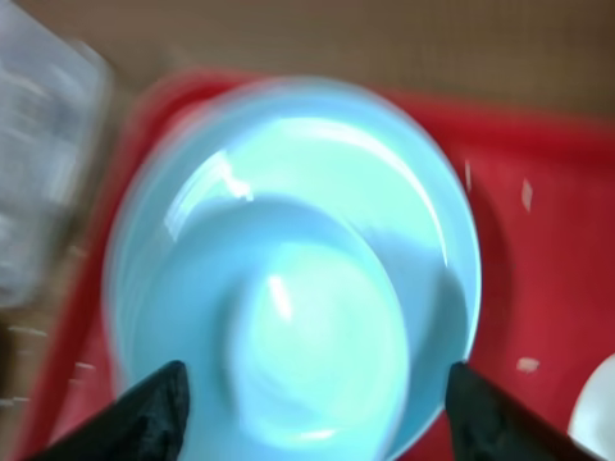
Say which is more distant from the camera: point <292, 31> or the pale blue bowl seen at <295, 319>. Reply in plain English.
Between the pale blue bowl seen at <295, 319> and point <292, 31>, the one that lies farther from the camera is point <292, 31>.
Quick one: point <31, 284> nearer the lens than the pale blue plate seen at <417, 192>? Write 1 for yes and 0 for no.
0
how far away is point <44, 246> from the camera in this shot
I need it in inches. Roughly is fine. Reply in plain English.
As far as I can tell, point <44, 246> is 11 in from the camera.
How distant is the pale blue bowl seen at <295, 319> from the pale blue plate seen at <417, 192> (inches)? Roughly is fine. Reply in plain English.
The pale blue bowl seen at <295, 319> lies at a distance from the pale blue plate seen at <417, 192> of about 3 in.
